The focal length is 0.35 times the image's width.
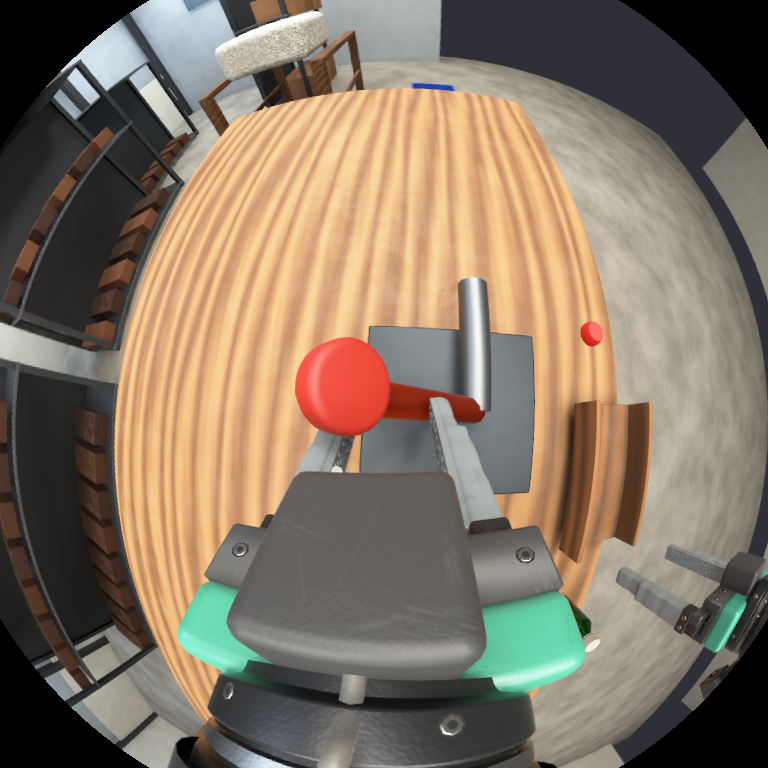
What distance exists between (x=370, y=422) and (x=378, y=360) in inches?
0.97

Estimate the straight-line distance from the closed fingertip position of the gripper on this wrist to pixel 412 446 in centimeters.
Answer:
8.8

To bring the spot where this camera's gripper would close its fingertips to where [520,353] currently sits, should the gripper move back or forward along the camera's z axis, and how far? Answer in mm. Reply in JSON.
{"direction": "forward", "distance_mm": 80}

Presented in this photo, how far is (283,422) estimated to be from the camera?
1.205ft

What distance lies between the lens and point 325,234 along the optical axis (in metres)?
0.408

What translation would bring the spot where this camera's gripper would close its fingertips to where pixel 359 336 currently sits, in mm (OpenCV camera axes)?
(-40, -84, 209)

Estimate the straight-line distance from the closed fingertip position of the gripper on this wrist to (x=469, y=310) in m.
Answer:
0.121

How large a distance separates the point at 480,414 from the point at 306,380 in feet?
0.531

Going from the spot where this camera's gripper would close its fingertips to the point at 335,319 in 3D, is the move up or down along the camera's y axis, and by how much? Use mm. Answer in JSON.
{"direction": "up", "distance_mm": 111}

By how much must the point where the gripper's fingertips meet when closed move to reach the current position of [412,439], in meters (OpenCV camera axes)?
(0.020, 0.034, 0.077)

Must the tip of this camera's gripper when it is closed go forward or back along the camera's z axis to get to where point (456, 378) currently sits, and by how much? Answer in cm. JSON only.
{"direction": "forward", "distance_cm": 8.1}

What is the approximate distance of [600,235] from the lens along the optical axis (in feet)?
3.973

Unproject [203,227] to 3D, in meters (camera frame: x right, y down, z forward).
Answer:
(-0.406, -0.352, 0.444)

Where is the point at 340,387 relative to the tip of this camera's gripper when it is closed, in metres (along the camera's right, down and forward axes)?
(-0.021, -0.016, -0.073)

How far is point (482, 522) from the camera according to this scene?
68mm

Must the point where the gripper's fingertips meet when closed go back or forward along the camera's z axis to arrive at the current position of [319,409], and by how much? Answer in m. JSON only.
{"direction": "back", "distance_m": 0.078}

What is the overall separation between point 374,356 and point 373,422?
0.085 ft

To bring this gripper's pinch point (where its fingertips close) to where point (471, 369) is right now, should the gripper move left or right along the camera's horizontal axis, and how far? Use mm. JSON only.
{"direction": "right", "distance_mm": 67}

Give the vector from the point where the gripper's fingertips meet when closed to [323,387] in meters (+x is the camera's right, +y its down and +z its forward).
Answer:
(-0.026, -0.016, -0.077)

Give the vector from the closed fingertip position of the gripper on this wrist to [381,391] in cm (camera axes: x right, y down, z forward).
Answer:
(-0.7, -1.4, -6.0)
